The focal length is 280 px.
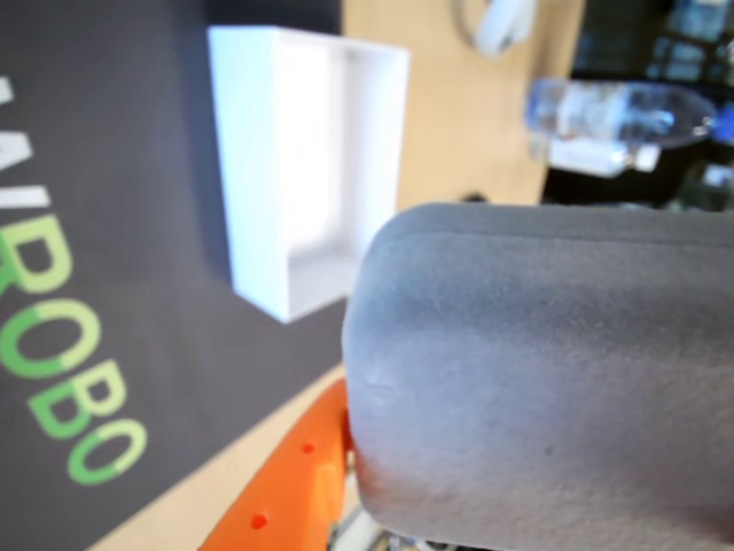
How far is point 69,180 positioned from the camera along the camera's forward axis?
0.581 ft

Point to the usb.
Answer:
(539,379)

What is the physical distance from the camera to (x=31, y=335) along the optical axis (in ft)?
0.619

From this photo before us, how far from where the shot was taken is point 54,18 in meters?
0.148

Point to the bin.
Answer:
[259, 161]

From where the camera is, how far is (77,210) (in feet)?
0.605

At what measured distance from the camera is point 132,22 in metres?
0.170

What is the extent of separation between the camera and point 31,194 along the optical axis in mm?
167

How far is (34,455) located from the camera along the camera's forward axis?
0.689ft
